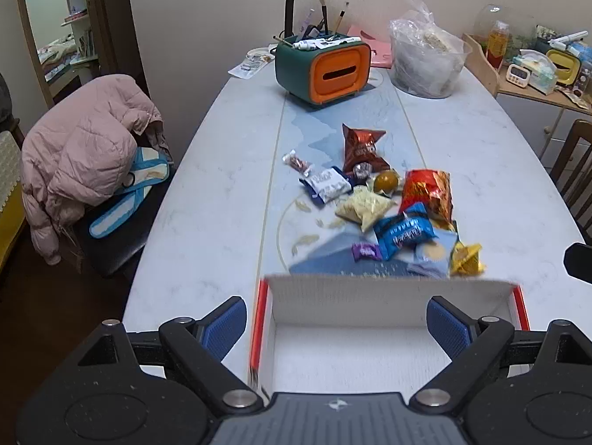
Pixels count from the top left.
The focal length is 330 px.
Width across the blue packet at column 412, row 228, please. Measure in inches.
1.9
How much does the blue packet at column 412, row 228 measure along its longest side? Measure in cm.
8.4
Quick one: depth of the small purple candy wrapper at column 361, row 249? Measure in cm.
47.2
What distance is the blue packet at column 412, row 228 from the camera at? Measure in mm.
460
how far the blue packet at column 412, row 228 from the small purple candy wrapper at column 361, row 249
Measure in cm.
7.9
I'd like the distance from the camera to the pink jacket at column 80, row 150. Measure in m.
0.745
